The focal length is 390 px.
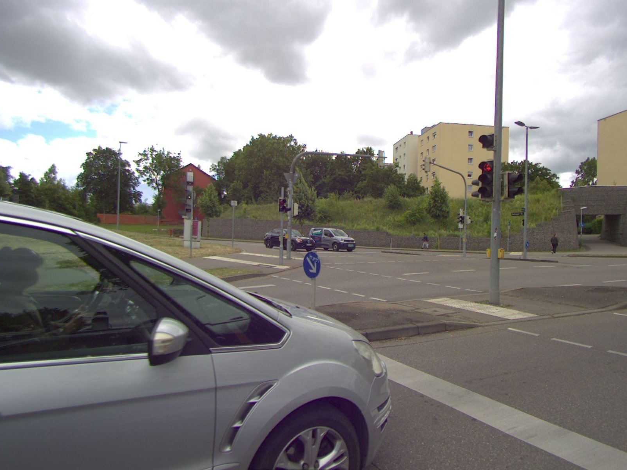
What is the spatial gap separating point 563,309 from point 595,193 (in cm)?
4427

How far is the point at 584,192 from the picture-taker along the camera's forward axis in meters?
44.0

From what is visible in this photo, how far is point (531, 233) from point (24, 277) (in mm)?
43041

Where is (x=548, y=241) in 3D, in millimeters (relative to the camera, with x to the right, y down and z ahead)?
(19534, 484, 32966)

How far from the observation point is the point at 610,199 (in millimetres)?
43003

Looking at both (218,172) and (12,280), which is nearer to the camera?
(12,280)

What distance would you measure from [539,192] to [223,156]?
2211 inches

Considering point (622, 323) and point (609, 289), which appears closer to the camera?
point (622, 323)

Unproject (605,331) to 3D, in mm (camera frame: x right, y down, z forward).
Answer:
(4678, 1485, 6357)

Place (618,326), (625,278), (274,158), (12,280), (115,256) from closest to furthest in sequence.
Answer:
(115,256), (12,280), (618,326), (625,278), (274,158)

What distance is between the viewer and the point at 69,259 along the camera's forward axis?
4.69ft

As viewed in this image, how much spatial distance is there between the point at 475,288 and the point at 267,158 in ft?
209

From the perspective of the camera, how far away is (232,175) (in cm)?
7721

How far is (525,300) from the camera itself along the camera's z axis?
30.3 feet

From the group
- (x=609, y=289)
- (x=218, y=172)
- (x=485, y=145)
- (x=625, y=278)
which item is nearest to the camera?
(x=485, y=145)

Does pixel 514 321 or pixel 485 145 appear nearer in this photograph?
pixel 514 321

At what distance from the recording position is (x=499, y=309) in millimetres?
7959

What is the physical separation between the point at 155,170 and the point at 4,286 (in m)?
79.8

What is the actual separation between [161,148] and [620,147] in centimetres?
8051

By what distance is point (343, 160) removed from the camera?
255 ft

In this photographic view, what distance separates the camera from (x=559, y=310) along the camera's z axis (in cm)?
807

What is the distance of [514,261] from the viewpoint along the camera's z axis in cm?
2074

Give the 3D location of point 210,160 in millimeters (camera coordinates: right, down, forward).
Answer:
(-20656, -14352, 76585)
